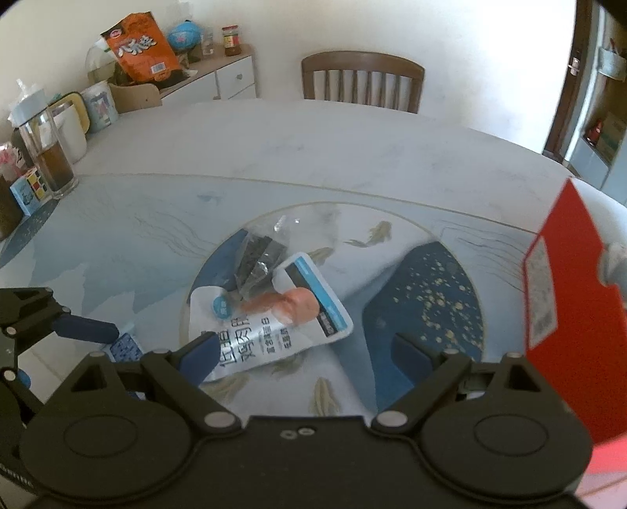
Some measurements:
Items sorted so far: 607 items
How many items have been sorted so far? 607 items
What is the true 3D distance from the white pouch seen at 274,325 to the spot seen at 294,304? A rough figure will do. about 0.02 meters
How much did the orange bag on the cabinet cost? The photo can't show that.
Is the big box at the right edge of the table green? No, the box at the right edge is red.
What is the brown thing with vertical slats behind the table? A wooden chair
